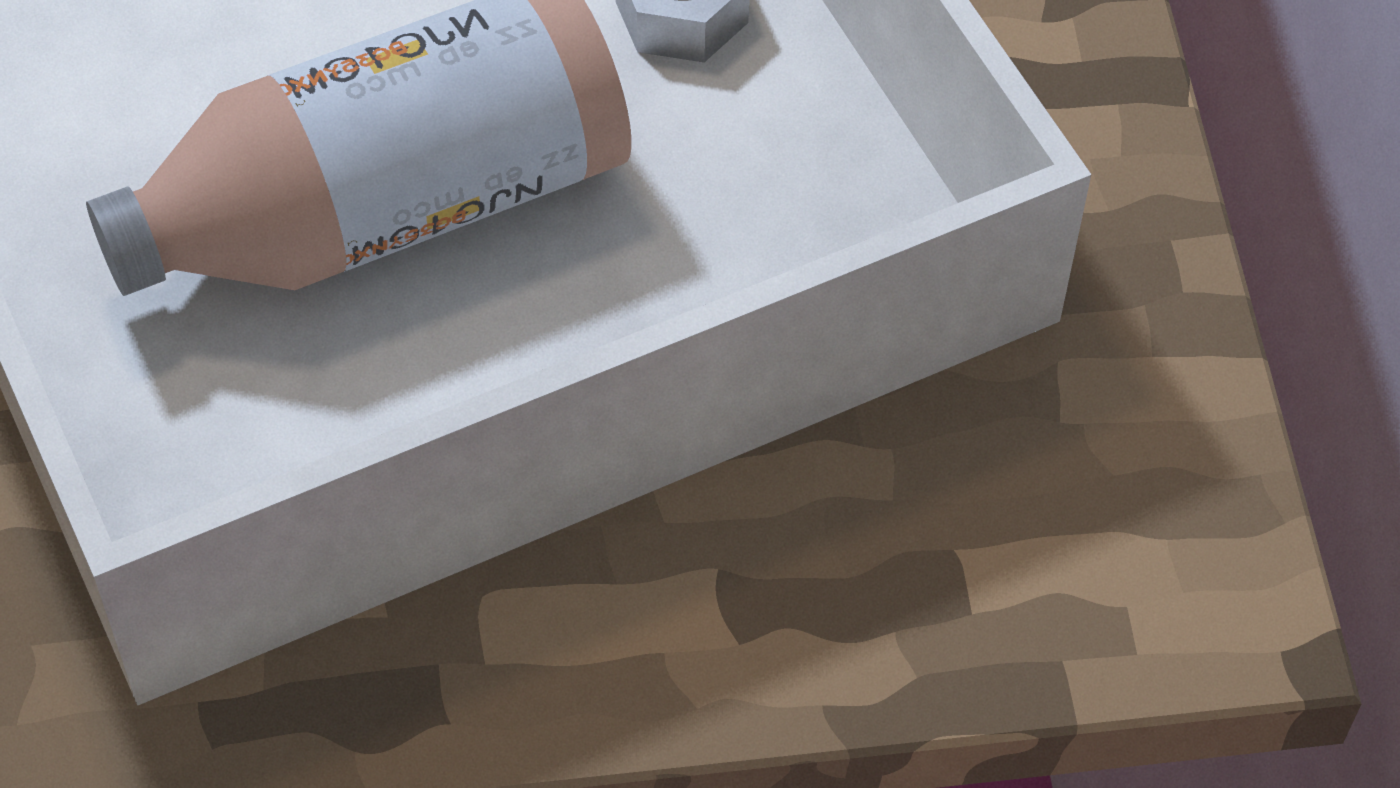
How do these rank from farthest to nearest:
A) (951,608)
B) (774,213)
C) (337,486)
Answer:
1. (774,213)
2. (951,608)
3. (337,486)

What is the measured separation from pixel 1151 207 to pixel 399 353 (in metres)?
0.24

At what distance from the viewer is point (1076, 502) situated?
2.783 ft

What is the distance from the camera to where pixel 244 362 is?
0.87m

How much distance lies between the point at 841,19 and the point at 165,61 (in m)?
0.22

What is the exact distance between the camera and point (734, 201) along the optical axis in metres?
0.90

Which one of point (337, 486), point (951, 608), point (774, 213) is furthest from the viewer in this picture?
point (774, 213)

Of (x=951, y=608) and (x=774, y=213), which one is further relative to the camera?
(x=774, y=213)

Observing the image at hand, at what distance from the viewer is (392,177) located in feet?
2.77

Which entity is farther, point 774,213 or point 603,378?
point 774,213

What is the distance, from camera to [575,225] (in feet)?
2.94

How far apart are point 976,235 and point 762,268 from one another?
0.09 m

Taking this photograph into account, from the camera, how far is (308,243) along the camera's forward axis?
0.84 m

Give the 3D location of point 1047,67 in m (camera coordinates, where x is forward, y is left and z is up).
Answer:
(0.937, -0.113, 0.106)

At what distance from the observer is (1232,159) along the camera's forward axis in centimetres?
123.1

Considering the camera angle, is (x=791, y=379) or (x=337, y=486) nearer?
(x=337, y=486)

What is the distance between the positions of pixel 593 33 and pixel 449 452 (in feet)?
0.50

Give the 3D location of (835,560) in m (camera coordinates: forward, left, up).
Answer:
(0.837, -0.039, -0.049)

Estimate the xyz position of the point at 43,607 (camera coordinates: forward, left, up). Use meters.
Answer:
(0.825, 0.188, -0.061)

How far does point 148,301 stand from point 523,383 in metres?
0.16

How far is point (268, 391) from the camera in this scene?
2.827 ft

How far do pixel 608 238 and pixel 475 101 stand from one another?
0.07 m

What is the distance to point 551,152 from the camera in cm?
86.2
